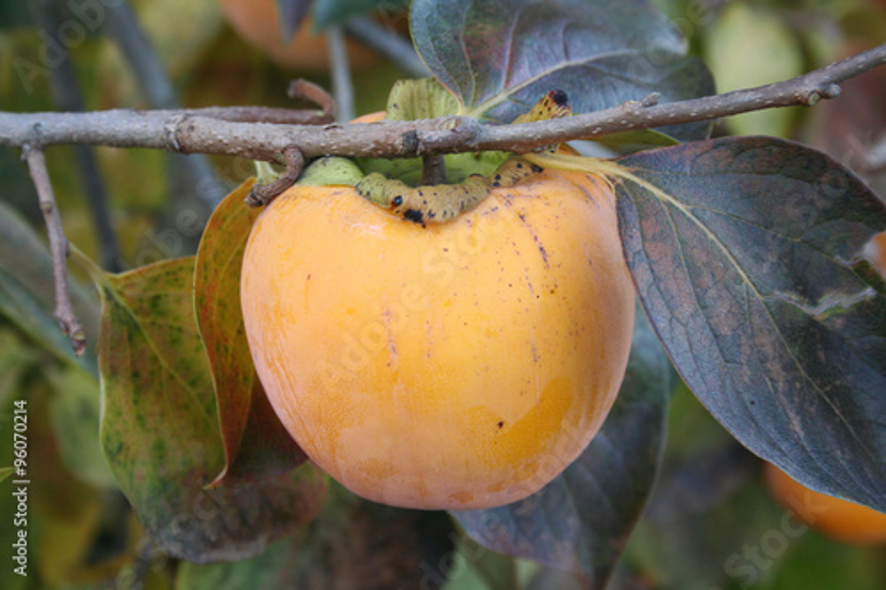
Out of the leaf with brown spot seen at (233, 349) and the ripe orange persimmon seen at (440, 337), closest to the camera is the ripe orange persimmon.
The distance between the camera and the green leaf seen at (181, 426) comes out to 0.29 meters.
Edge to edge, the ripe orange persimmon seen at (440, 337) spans 0.07 meters.
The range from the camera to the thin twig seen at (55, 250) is 0.26 meters.
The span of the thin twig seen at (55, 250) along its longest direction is 0.04 meters.
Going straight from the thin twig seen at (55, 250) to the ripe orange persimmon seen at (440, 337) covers 0.09 meters.
